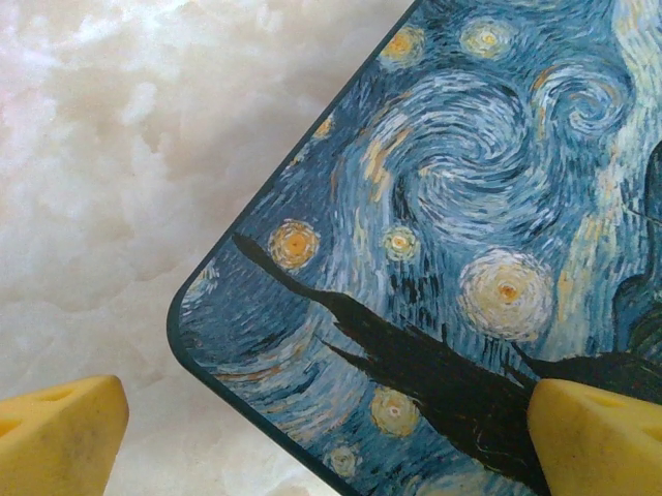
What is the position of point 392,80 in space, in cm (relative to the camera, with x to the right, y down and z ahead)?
(2.0, -4.9, 11.6)

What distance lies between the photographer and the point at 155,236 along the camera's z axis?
18.7 cm

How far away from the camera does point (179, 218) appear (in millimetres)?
189

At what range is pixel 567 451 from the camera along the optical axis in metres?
0.08

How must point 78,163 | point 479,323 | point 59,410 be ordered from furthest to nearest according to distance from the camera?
point 78,163 > point 479,323 > point 59,410

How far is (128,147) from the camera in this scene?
7.87 inches

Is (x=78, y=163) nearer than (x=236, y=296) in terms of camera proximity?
No

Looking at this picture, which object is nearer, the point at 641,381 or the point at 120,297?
the point at 641,381

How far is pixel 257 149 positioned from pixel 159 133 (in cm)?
5.0

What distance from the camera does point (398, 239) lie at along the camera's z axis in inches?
4.11

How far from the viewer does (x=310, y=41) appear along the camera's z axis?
21.3 cm

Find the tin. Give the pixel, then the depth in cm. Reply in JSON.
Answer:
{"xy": [445, 238], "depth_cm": 10.4}

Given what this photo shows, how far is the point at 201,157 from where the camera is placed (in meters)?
0.20

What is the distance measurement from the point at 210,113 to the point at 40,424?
16.7 centimetres

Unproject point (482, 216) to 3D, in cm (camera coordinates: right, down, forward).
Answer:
(4.1, -0.9, 10.5)

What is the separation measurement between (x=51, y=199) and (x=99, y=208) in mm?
25

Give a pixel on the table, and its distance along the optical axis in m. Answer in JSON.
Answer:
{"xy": [104, 155], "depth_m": 0.199}

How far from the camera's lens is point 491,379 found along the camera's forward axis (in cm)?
9.5

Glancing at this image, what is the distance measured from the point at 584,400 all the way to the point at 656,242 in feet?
0.17
